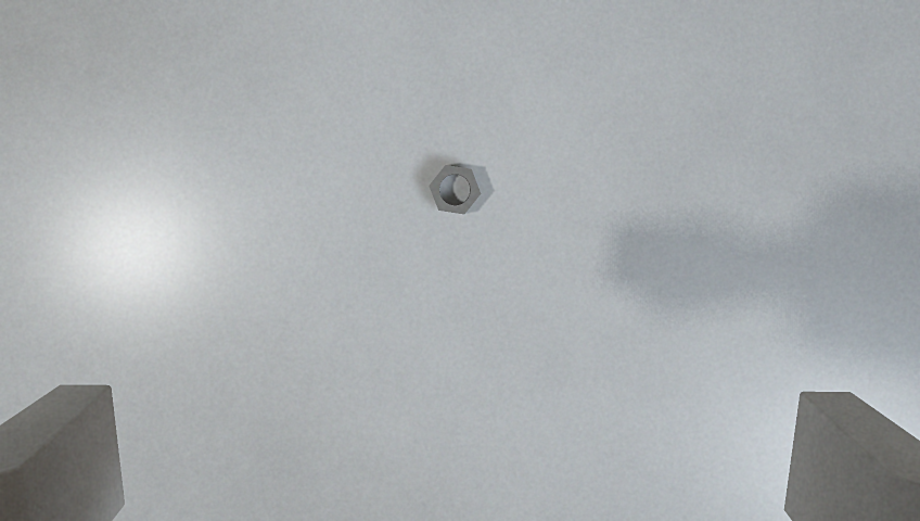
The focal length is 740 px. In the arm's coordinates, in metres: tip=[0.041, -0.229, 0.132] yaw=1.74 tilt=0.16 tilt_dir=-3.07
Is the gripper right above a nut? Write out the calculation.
Nut: pixel (471, 197)
Going straight down, the gripper lands at: (450, 288)
Error right in the image ≈ 0.007 m
Error up in the image ≈ 0.033 m
Image right, in the arm's axes = (cos(yaw), sin(yaw)) = (cos(1.74), sin(1.74)) = (-0.168, 0.986)
Image up, in the arm's axes = (-sin(yaw), cos(yaw)) = (-0.986, -0.168)
Move = error right · image right + error up · image up = 0.007 · (-0.168, 0.986) + 0.033 · (-0.986, -0.168) = (-0.034, 0.001) m
New position = tip + move = (0.041, -0.229) + (-0.034, 0.001) = (0.007, -0.228) m
Length of the move = √((-0.034)² + 0.001²) = 0.034 m
Lined up (within 0.02 m)? 0.034 ≥ 0.02, so no
